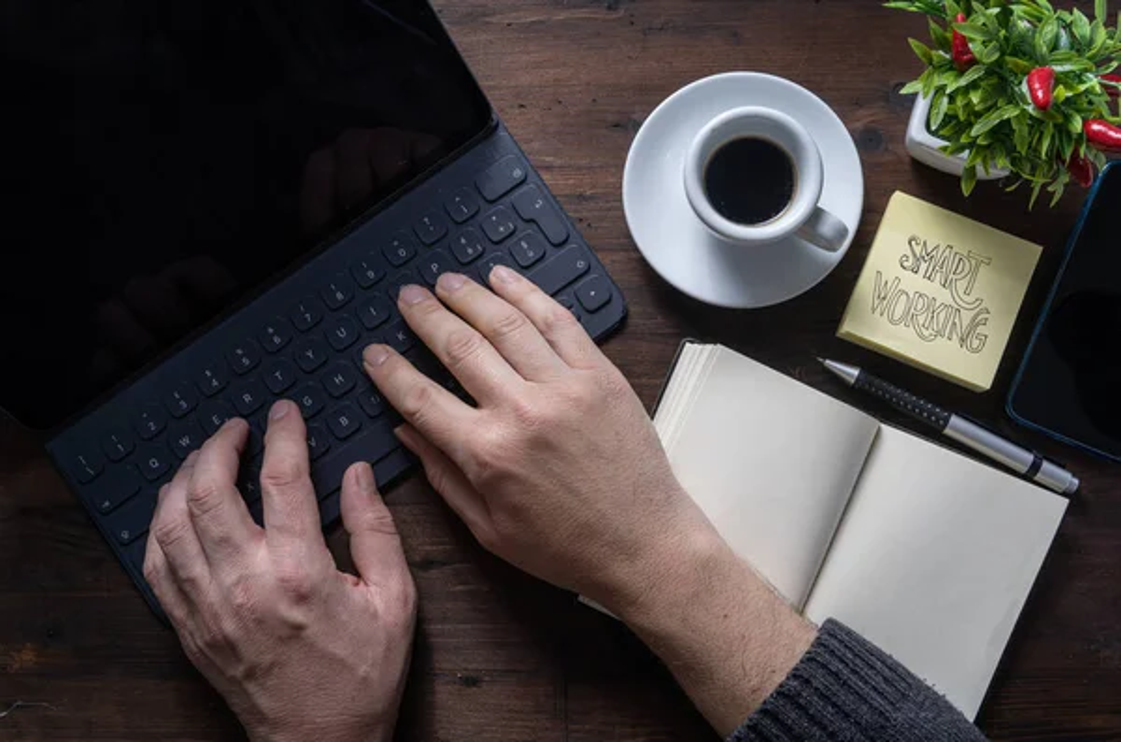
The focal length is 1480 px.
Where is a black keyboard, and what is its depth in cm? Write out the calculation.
Position in the image: (329, 342)
Endpoints: (83, 499), (559, 208)
Span in pixels = sqrt((559 - 83)**2 + (499 - 208)**2) = 558 px
Actual span ~ 26.6 cm
Depth = focal length * actual span / span in pixels = 1480 * 26.6 / 558 = 70.6 cm
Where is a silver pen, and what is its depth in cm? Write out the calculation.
Position in the image: (961, 430)
Endpoints: (819, 359), (1077, 488)
Span in pixels = sqrt((1077 - 819)**2 + (488 - 359)**2) = 288 px
Actual span ~ 13.9 cm
Depth = focal length * actual span / span in pixels = 1480 * 13.9 / 288 = 71.4 cm
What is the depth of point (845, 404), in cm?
70.2
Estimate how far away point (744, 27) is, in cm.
73.5
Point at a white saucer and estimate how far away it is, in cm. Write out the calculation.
Position in the image: (690, 234)
Endpoints: (675, 286), (802, 88)
Span in pixels = sqrt((802 - 675)**2 + (286 - 88)**2) = 235 px
Actual span ~ 11.3 cm
Depth = focal length * actual span / span in pixels = 1480 * 11.3 / 235 = 71.2 cm
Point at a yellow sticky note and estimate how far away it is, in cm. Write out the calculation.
Position in the image: (940, 292)
Endpoints: (865, 266), (1015, 318)
Span in pixels = sqrt((1015 - 865)**2 + (318 - 266)**2) = 159 px
Actual span ~ 7.6 cm
Depth = focal length * actual span / span in pixels = 1480 * 7.6 / 159 = 70.7 cm
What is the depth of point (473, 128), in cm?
69.8
